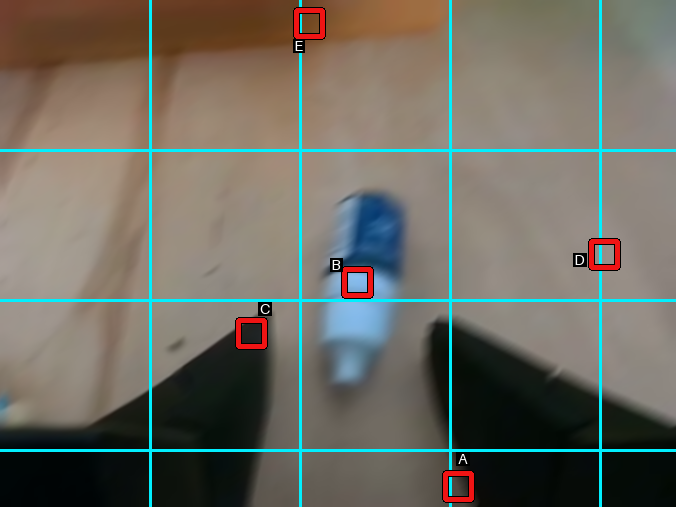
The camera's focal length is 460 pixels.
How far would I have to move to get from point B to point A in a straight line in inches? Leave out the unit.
1.9
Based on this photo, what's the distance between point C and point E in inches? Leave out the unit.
5.4
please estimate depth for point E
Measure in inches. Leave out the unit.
7.0
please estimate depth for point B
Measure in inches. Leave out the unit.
4.2
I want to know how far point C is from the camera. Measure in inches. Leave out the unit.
3.6
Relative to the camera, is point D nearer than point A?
No
